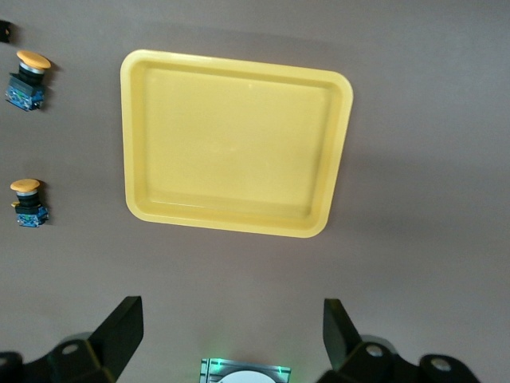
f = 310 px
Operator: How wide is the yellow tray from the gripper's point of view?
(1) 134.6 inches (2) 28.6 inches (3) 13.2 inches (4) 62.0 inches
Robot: 3
